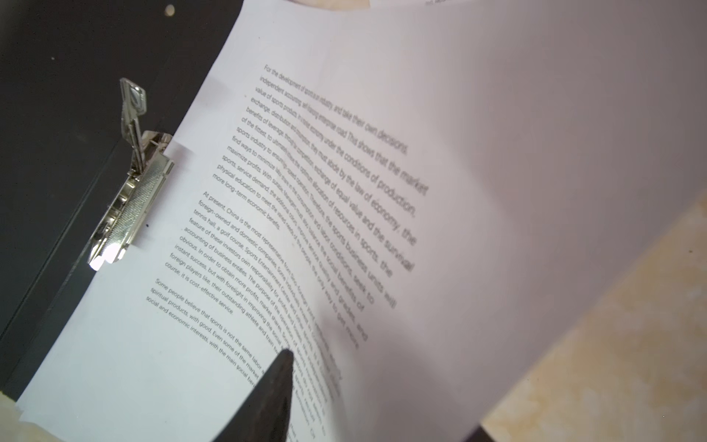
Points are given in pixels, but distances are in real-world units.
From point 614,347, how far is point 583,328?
2.9cm

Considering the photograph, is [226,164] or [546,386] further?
[546,386]

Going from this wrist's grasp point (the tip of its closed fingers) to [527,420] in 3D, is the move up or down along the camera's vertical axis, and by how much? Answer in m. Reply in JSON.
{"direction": "down", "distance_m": 0.089}

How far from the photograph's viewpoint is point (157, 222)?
0.528 ft

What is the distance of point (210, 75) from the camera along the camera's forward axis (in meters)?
0.159

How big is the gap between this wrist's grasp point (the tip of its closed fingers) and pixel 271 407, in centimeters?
3.3

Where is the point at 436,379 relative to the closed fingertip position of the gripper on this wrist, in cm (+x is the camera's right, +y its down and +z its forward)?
(3.5, 0.7, 0.3)

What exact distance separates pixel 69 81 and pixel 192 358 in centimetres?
19.1

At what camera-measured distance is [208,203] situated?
0.162 m

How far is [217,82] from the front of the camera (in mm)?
159

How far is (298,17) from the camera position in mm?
162

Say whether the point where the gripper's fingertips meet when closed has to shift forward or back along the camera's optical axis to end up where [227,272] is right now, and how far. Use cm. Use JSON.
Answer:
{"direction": "forward", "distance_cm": 6.9}

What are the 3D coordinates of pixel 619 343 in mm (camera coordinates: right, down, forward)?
(202, 85, 186)

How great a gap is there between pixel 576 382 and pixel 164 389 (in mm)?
298

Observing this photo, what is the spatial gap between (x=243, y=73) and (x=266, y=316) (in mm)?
149

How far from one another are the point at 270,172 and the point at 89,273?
140 millimetres

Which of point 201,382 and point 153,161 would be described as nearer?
point 153,161

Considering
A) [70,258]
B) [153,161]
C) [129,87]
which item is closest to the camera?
[129,87]

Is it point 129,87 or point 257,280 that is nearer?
point 129,87

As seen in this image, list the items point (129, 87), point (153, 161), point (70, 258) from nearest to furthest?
point (129, 87) → point (153, 161) → point (70, 258)

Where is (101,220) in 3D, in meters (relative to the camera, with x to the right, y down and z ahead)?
(-0.161, -0.001, 0.159)

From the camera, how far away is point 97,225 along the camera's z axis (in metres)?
0.157

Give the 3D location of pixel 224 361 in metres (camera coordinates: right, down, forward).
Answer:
(-0.086, 0.088, 0.168)

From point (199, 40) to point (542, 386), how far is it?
0.336 m

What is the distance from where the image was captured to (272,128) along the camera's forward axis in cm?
16.0

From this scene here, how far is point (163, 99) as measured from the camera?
0.166m

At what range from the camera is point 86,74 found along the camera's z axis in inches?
6.46
